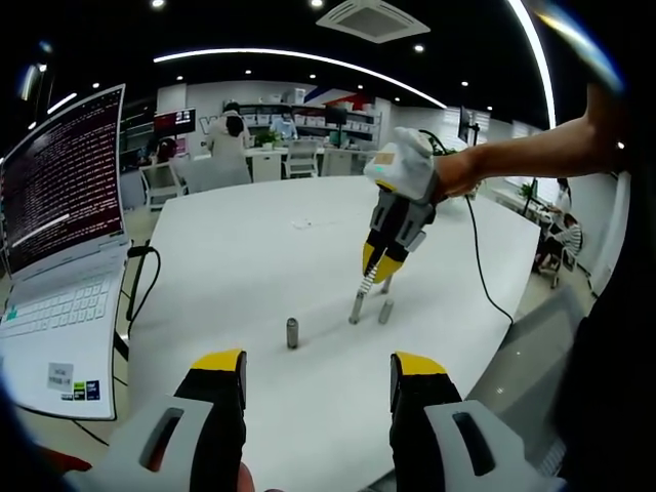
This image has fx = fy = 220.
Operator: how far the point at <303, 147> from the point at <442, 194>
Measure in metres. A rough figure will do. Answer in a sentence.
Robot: The Euclidean distance from the point at <303, 147> to the point at <442, 194> measures 3.1 m.
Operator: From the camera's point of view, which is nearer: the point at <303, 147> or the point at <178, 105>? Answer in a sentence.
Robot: Between the point at <178, 105> and the point at <303, 147>, the nearer to the camera turns out to be the point at <303, 147>.
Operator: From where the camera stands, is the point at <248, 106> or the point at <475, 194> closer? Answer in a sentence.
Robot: In the depth comparison of the point at <248, 106> and the point at <475, 194>, the closer one is the point at <475, 194>.
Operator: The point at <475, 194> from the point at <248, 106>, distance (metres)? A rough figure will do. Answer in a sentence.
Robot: The real-world distance between the point at <475, 194> and the point at <248, 106> is approximately 5.4 m.
